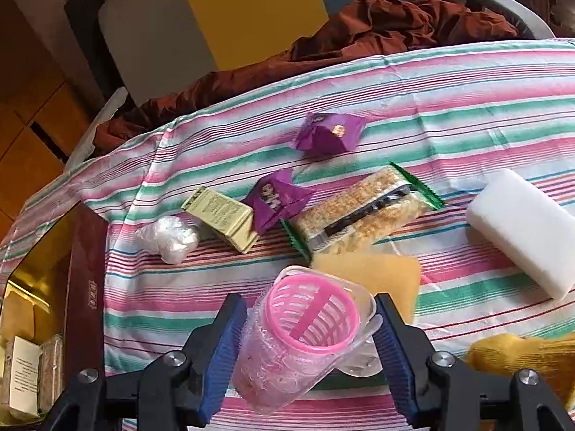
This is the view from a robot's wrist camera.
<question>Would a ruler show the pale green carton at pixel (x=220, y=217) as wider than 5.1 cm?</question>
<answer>no</answer>
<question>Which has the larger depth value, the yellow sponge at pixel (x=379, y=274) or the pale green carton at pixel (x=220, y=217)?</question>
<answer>The pale green carton.</answer>
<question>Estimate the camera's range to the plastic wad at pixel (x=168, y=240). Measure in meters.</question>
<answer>Its depth is about 0.251 m.</answer>
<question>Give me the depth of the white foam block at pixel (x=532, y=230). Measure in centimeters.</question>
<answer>It's 16.5 cm away.</answer>
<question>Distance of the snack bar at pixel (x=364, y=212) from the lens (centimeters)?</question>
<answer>Its depth is about 21.7 cm.</answer>
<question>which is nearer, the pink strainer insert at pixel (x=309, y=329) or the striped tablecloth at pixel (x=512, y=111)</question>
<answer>It's the pink strainer insert.</answer>
